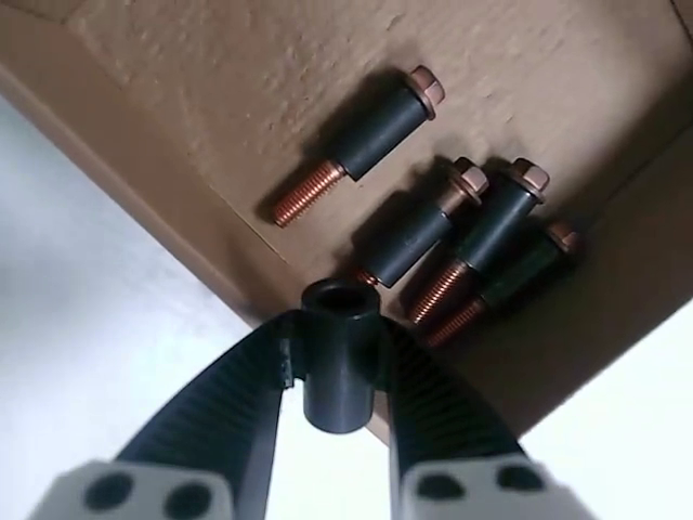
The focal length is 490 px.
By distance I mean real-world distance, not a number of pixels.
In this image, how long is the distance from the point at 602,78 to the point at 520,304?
9.2 cm

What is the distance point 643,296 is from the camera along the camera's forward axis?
15.6 cm

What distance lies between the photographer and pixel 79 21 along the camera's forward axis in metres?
0.16

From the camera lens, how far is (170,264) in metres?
0.19

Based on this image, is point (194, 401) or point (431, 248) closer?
point (194, 401)

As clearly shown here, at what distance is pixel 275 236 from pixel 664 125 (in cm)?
16.1

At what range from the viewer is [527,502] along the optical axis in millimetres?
69

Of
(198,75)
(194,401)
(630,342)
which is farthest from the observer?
(198,75)

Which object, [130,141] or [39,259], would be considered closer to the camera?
[130,141]

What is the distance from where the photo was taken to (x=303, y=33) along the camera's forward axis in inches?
6.68

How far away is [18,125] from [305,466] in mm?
173

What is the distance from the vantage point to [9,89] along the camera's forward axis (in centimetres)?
11.8

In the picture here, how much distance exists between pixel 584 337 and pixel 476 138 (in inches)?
3.22

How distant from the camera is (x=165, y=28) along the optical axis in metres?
0.16

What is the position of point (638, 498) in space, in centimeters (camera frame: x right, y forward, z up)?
(14.3, 24.8, -12.1)

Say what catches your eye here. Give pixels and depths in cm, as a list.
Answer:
- black sleeve (338, 379): 12.4 cm

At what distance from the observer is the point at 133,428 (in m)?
0.20

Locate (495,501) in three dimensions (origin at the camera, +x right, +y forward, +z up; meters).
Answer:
(0.020, 0.070, -0.034)
